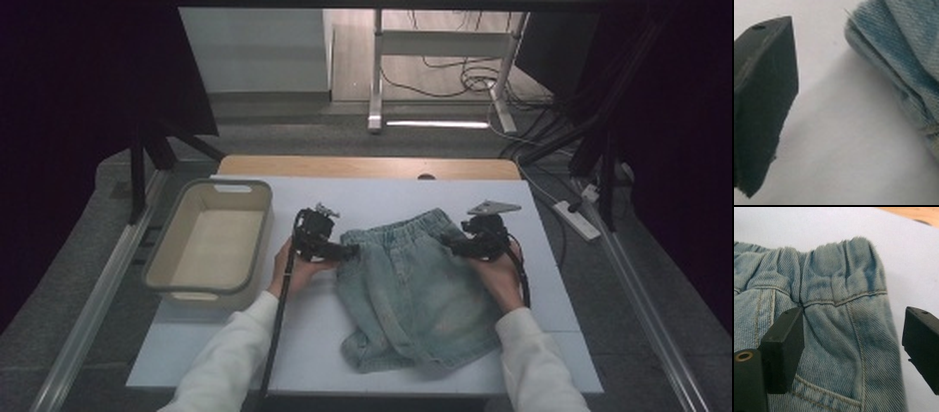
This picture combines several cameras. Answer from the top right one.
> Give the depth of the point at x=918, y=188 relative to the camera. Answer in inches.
4.8 inches
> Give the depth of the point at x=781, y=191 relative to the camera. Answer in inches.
4.9 inches
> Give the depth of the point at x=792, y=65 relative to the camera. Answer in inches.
4.4 inches
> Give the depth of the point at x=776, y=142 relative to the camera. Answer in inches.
3.9 inches
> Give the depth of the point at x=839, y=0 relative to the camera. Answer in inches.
5.6 inches
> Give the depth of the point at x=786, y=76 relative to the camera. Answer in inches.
4.1 inches
